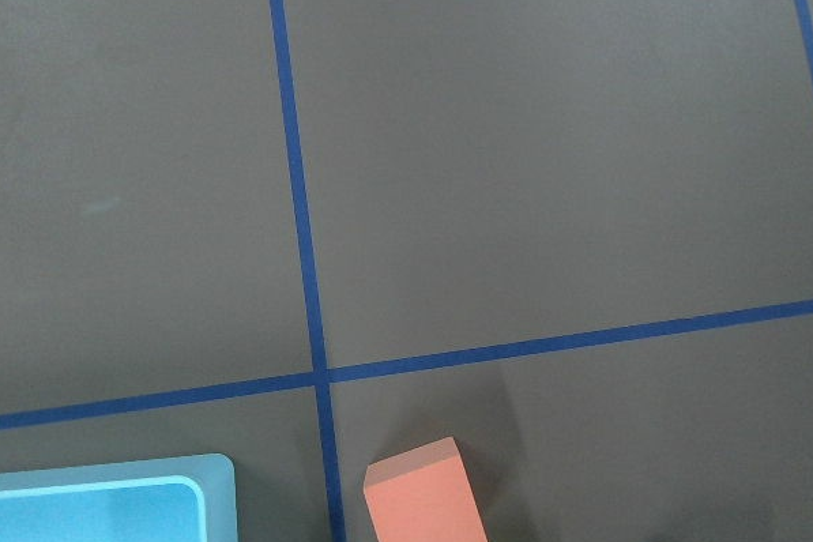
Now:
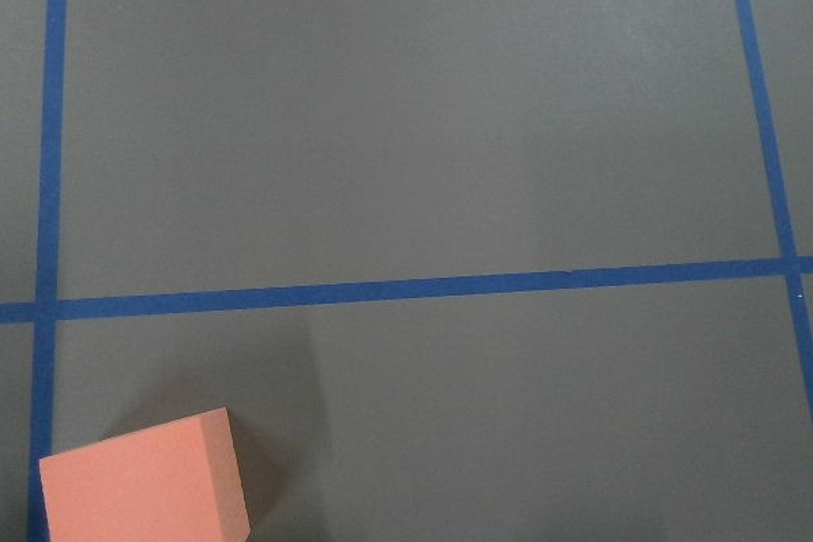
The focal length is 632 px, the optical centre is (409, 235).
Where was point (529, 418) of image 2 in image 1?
[668, 430]
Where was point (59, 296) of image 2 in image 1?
[328, 366]
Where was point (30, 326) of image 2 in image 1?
[313, 388]
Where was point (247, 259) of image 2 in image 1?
[453, 329]
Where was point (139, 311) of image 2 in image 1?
[384, 372]
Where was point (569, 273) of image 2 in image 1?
[691, 319]
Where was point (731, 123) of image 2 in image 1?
[812, 187]
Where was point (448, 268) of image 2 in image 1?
[599, 323]
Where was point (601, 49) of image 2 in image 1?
[703, 138]
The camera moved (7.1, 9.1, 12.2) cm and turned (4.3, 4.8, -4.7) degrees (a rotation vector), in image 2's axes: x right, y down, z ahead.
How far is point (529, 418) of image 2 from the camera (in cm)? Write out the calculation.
In image 1: (668, 430)
Lens distortion: small
With the camera's turn undone = (668, 430) rotated by (-4.3, -4.8, 4.7) degrees = (596, 495)
Parallax in y = 495 - 418 = 77 px
Pixels from centre = 495 - 235 = 260 px
Depth = (focal length × move down - pixels from centre × move ahead) / parallax = (632 × 9.1 - 260 × 12.2) / 77 = (5751.2 - 3172) / 77 = 2579.2 / 77 = 33.5 cm
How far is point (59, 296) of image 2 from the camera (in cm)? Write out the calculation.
In image 1: (328, 366)
Lens distortion: small
With the camera's turn undone = (328, 366) rotated by (-4.3, -4.8, 4.7) degrees = (259, 409)
Parallax in x = 259 - 59 = 200 px
Pixels from centre = 259 - 409 = -150 px
Depth = (focal length × move right - pixels from centre × move ahead) / parallax = (632 × 7.1 - (-150) × 12.2) / 200 = (4487.2 - (-1830)) / 200 = 6317.2 / 200 = 31.6 cm
